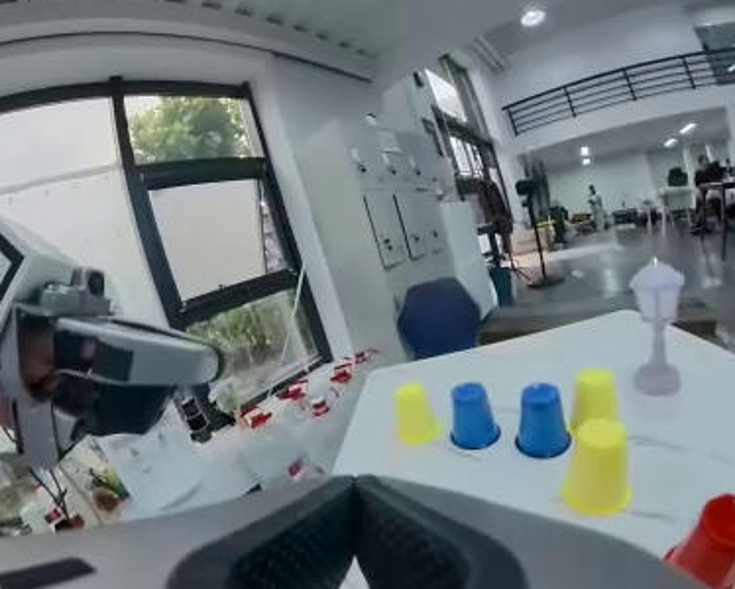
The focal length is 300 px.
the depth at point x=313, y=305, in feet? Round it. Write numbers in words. seven feet
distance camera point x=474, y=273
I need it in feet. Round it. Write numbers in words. eight feet
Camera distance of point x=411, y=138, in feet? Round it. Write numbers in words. seven feet
